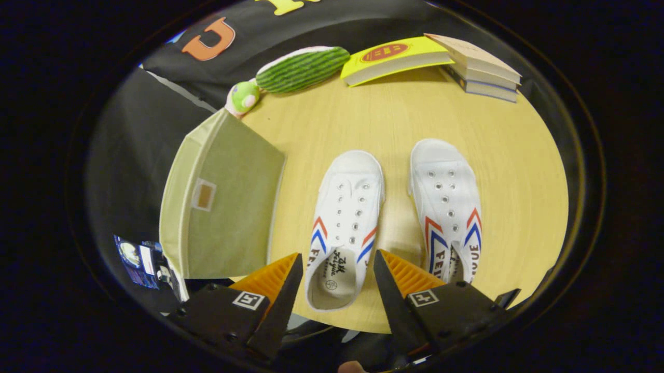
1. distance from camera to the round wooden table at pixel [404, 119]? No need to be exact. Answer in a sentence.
As far as I can tell, the round wooden table at pixel [404, 119] is 26 centimetres from the camera.
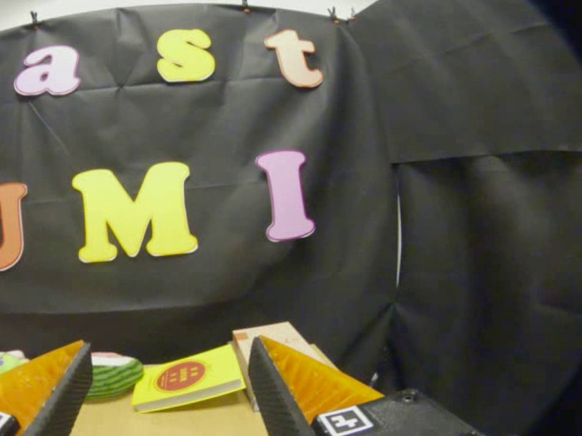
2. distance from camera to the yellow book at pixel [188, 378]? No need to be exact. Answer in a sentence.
As far as I can tell, the yellow book at pixel [188, 378] is 60 centimetres from the camera.
